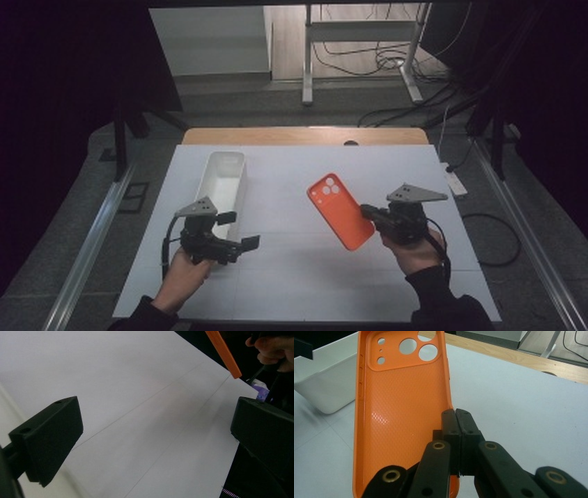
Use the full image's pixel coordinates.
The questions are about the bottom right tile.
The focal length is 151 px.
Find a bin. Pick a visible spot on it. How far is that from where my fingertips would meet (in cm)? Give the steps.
Where the fingertips would meet: at (452, 423), depth ≈ 11.2 cm
Bin: at (325, 383), depth ≈ 27.9 cm
Ahead = object depth - fingertip depth = 27.9 - 11.2 = 16.7 cm
Right of the fingertips ≈ -22.4 cm
Down from the fingertips ≈ -6.4 cm
Straight-line distance = sqrt(ahead^2 + right^2 + down^2) = sqrt(16.7^2 + (-22.4)^2 + (-6.4)^2) = 28.7 cm
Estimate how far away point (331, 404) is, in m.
0.308
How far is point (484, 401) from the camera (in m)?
0.310
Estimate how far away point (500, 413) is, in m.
0.288
